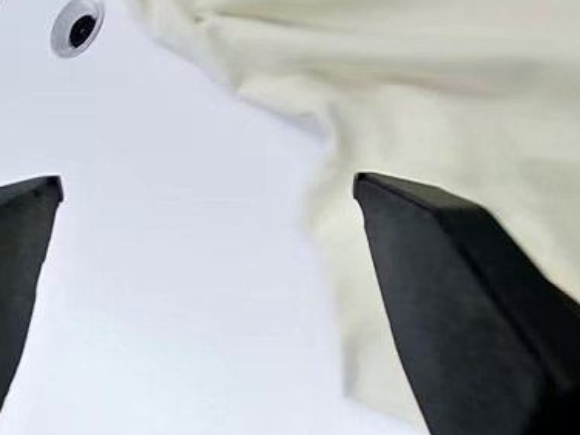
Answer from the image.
Calculate the distance from the surface at x=133, y=148 to the surface at x=350, y=307.
[A] 29.7 cm [B] 19.4 cm
[B]
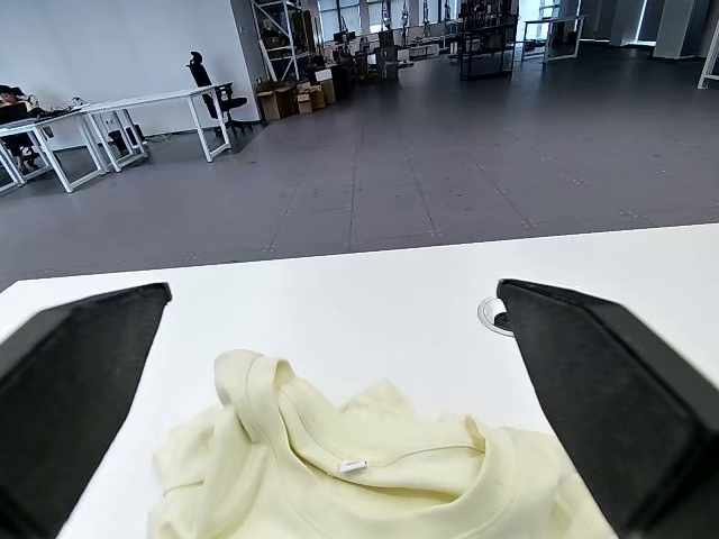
Calculate the distance from the surface at x=384, y=495 to the surface at x=345, y=335.
[A] 31.7 cm [B] 17.5 cm
[B]
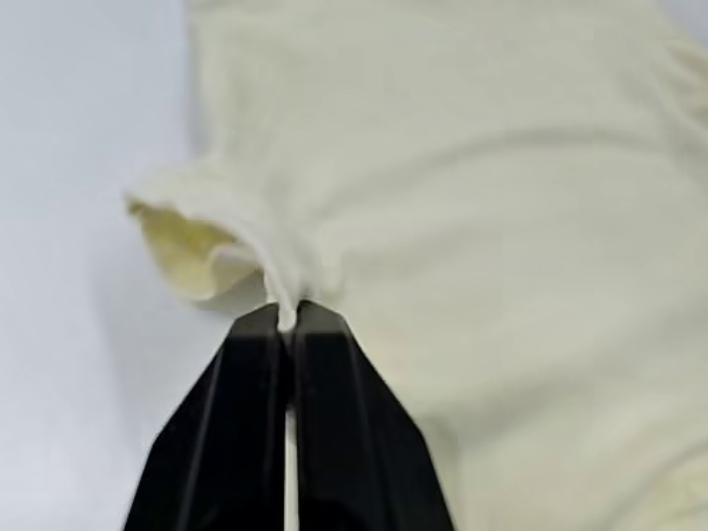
Calculate the distance from the surface at x=320, y=366 to the surface at x=482, y=449.
[A] 13.8 cm [B] 6.3 cm
[A]
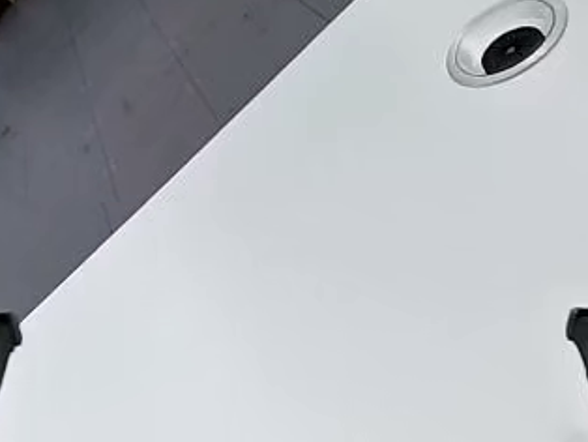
Calculate the distance from the surface at x=205, y=193 to the surface at x=534, y=143.
[A] 25.7 cm [B] 17.2 cm [C] 11.5 cm
[A]
